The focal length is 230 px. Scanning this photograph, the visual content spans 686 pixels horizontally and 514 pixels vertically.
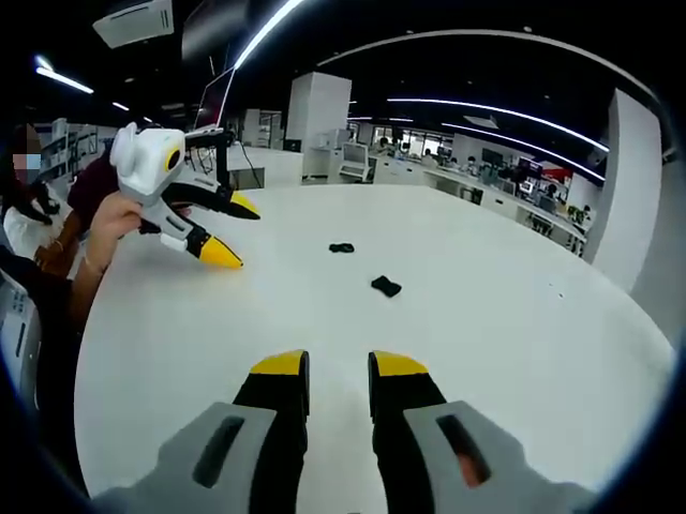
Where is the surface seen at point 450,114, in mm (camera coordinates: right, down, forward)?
(2615, -3396, 4177)

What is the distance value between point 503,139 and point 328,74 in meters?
4.265

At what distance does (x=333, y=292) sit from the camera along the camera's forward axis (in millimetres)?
233

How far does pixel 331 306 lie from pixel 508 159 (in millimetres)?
5539

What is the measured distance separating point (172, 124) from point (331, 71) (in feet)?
13.407

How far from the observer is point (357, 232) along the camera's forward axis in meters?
0.384

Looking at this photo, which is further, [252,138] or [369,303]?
[252,138]

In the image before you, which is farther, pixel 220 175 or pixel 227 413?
pixel 220 175

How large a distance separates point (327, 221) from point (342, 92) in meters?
5.250

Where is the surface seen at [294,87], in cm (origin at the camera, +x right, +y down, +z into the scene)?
(-114.1, -400.1, 418.6)

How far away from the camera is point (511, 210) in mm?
1785

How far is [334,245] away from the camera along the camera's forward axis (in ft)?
1.062

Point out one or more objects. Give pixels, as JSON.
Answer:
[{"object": "seated person", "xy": [43, 242]}]

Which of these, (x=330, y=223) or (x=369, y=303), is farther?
(x=330, y=223)

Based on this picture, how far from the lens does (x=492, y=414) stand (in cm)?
10.8

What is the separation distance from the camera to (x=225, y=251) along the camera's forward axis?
227 mm

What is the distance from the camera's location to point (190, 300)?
0.191 m

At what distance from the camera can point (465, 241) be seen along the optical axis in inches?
16.44
